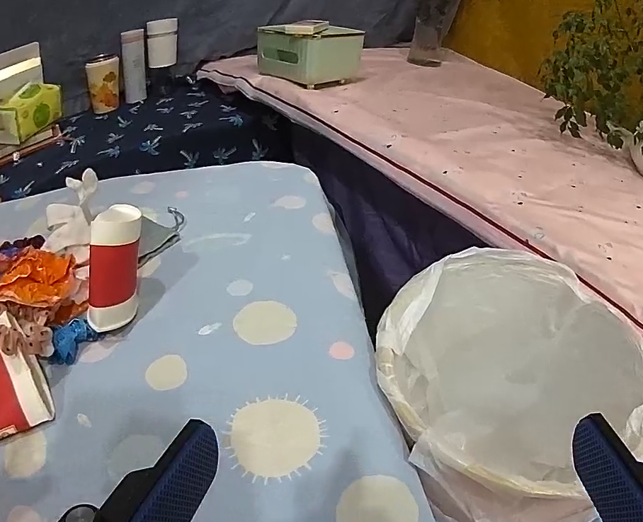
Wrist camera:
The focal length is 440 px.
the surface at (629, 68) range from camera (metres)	0.546
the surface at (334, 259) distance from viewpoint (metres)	0.435
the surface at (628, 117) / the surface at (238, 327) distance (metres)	0.694
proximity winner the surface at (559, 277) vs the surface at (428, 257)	surface at (559, 277)
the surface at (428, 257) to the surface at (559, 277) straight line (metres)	0.395
